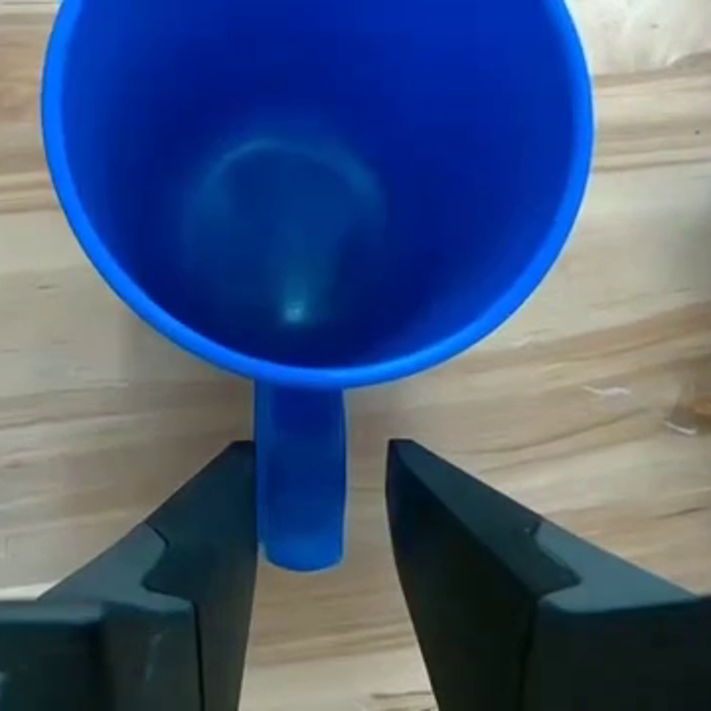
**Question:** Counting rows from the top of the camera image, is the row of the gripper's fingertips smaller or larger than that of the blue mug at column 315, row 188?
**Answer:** larger

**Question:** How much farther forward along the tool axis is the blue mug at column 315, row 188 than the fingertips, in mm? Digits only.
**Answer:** 86

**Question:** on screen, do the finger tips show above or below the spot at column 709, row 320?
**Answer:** below

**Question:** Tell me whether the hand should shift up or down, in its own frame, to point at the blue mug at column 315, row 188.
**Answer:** up

